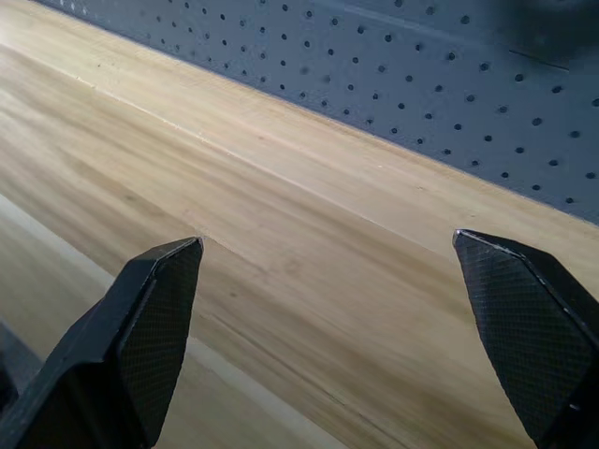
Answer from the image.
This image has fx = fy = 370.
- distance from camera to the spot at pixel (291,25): 32.7 centimeters
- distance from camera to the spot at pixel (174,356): 7.9 centimeters
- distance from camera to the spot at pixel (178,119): 33.4 centimeters
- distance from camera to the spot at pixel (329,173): 29.2 centimeters
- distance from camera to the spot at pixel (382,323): 19.5 centimeters
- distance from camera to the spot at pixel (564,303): 6.4 centimeters
